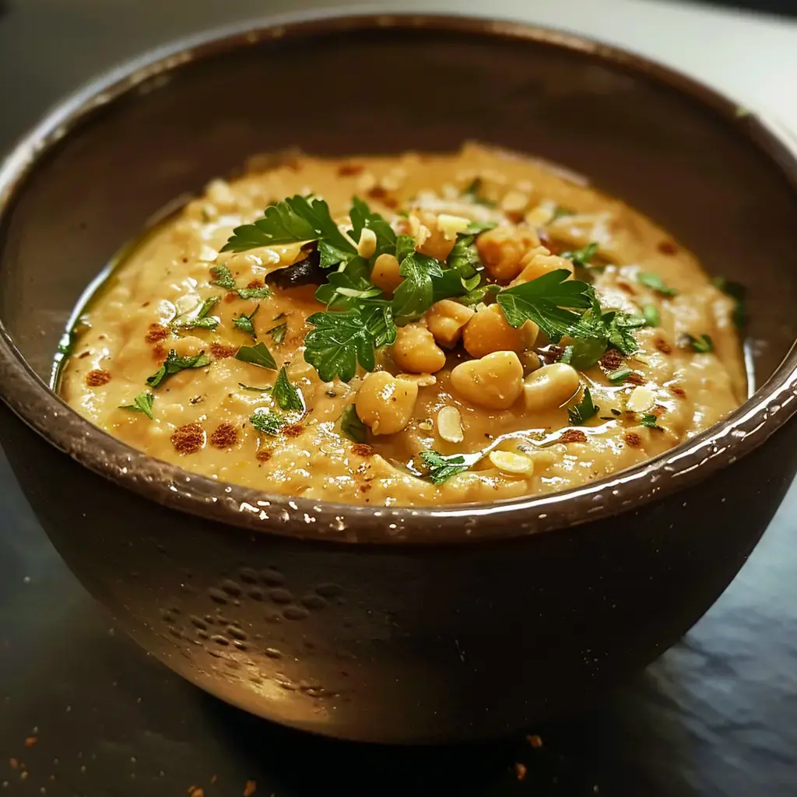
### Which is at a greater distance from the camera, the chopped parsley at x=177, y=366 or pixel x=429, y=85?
Pixel x=429, y=85

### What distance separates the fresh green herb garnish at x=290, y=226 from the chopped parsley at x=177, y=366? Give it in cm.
3.5 cm

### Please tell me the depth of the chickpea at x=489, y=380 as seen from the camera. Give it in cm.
23.5 cm

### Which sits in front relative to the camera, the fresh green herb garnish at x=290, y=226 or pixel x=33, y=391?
Pixel x=33, y=391

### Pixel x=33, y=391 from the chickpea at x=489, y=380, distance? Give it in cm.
7.0 cm

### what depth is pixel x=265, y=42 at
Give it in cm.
31.7 cm

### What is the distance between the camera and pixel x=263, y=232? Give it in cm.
26.4 cm

